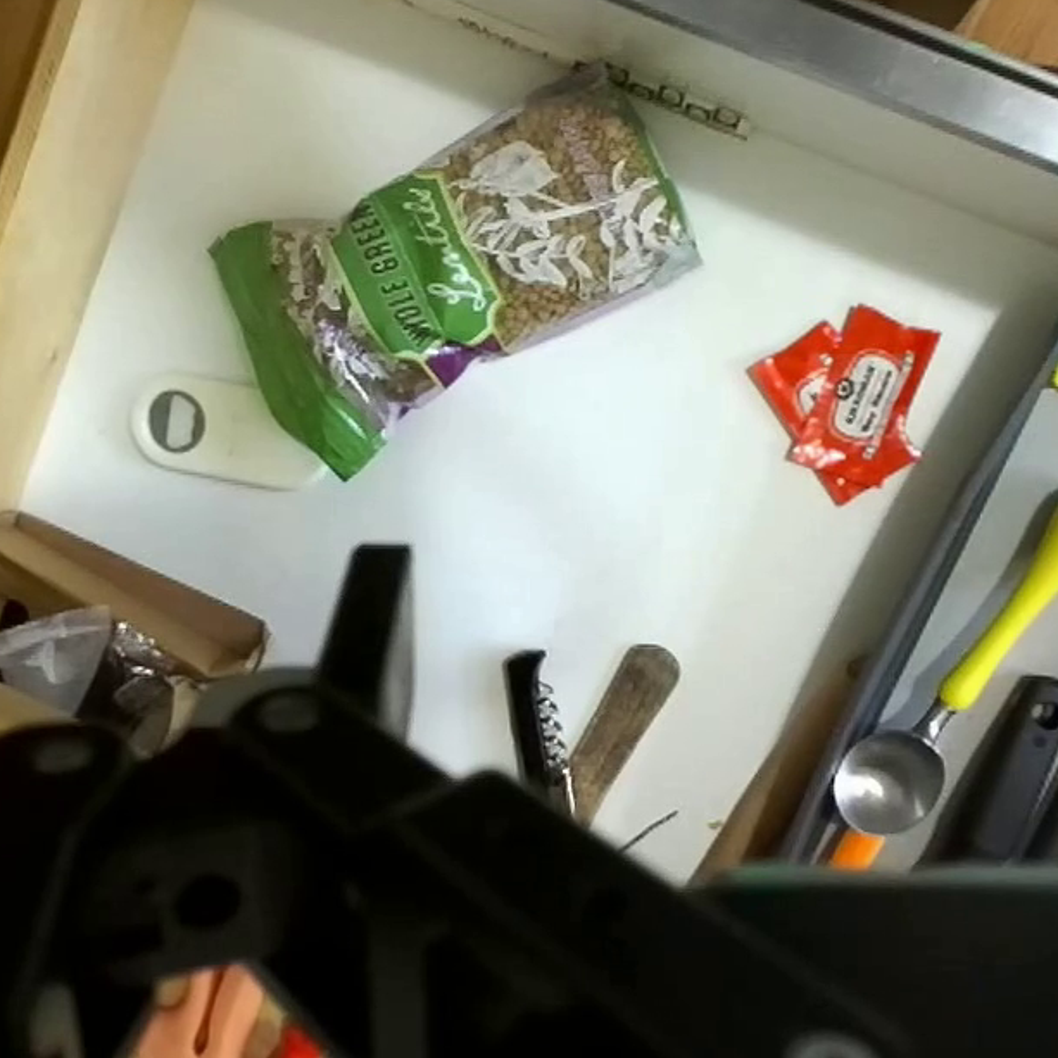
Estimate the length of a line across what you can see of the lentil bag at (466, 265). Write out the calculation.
Real span: about 20.7 cm
Edge pixels: (255, 371), (661, 168)
Span in pixels = sqrt((661 - 255)^2 + (371 - 168)^2) = 454 px
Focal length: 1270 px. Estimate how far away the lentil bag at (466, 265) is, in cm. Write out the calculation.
Distance from the camera = focal length * real span / span in pixels = 1270 * 20.7 / 454 = 57.9 cm
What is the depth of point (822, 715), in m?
0.607
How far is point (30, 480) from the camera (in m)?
0.647
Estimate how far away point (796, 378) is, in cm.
58.8
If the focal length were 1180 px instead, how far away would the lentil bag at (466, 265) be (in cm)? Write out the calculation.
Distance from the camera = focal length * real span / span in pixels = 1180 * 20.7 / 454 = 53.8 cm
